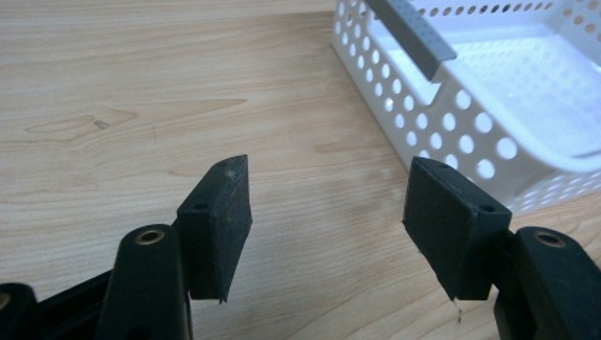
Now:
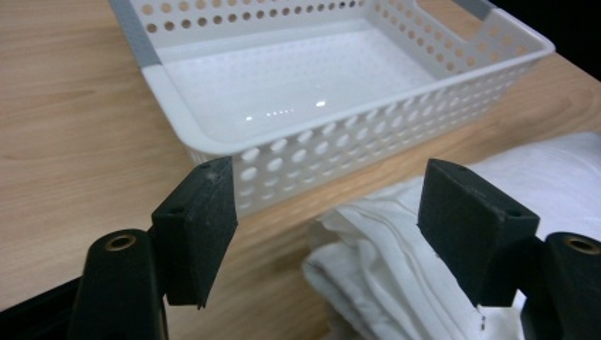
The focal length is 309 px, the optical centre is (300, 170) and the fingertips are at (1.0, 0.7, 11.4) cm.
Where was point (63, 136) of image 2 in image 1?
[221, 152]
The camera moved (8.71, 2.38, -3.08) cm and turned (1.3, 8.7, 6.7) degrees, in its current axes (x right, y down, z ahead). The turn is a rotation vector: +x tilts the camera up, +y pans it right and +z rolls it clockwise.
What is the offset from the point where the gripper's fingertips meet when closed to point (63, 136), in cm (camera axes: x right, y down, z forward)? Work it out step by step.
In image 1: (221, 152)
Lens distortion: small
Without the rotation = (221, 152) rotated by (-1.3, -8.7, -6.7) degrees = (167, 171)
Parallax in x = 167 − 63 = 104 px
Pixels from centre = 167 − 300 = -133 px
Depth = (focal length × move right − pixels from centre × move ahead) / parallax = (309 × 8.71 − (-133) × (-3.08)) / 104 = (2691.39 − 409.64) / 104 = 2281.75 / 104 = 21.9 cm
Right of the camera ≈ -17.1 cm
Down from the camera ≈ -2.4 cm
Offset = (right, down, depth) − fingertips = (-17.1, -2.4, 21.9) − (1.0, 0.7, 11.4) = (-18.1, -3.1, 10.5) cm
Between the fingers? no
